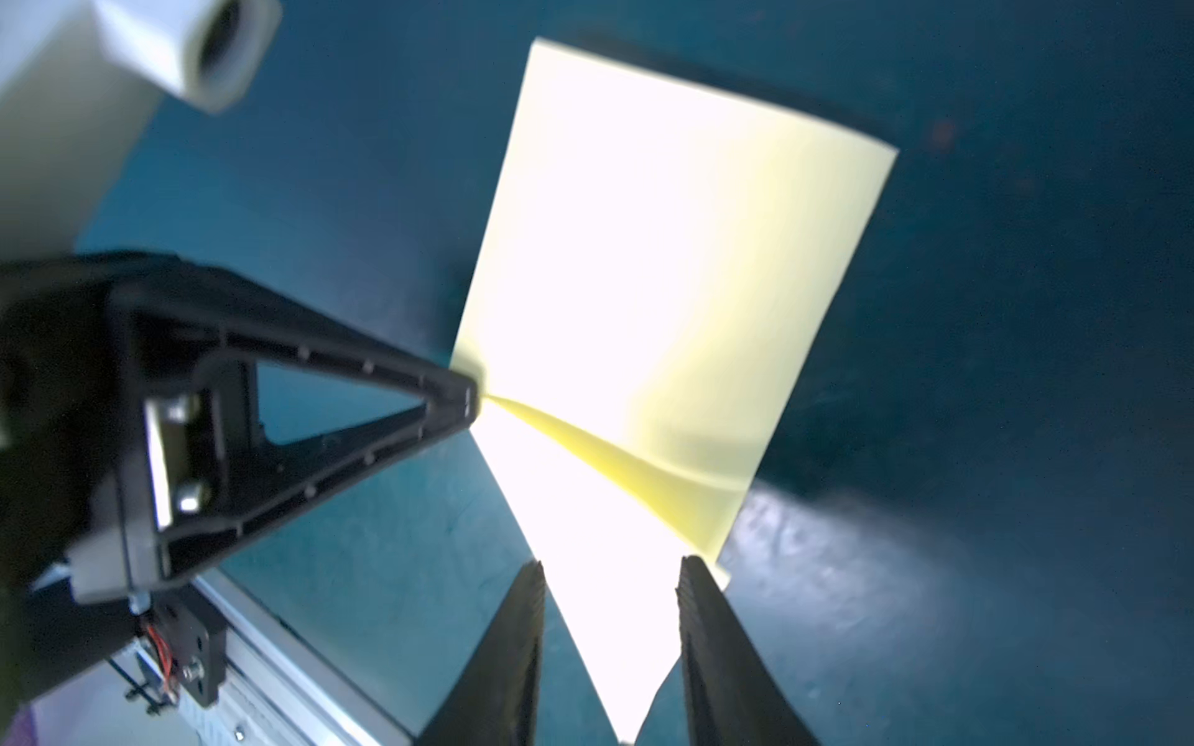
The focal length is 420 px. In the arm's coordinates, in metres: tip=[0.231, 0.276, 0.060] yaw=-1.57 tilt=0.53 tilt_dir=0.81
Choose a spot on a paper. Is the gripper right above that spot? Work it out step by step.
Paper: pixel (686, 203)
Spot straight below the gripper: (649, 499)
Error right in the image: about 0.011 m
Error up in the image: about 0.086 m
Image right, in the arm's axes = (cos(yaw), sin(yaw)) = (cos(-1.57), sin(-1.57)) = (0.001, -1.000)
Image up, in the arm's axes = (-sin(yaw), cos(yaw)) = (1.000, 0.001)
Move = error right * image right + error up * image up = 0.011 * (0.001, -1.000) + 0.086 * (1.000, 0.001) = (0.086, -0.011) m
Goal = tip + move = (0.231, 0.276) + (0.086, -0.011) = (0.317, 0.265) m
Distance to move = sqrt(0.086^2 + (-0.011)^2) = 0.087 m
Lined up (within 0.02 m)? 0.087 >= 0.02, so no
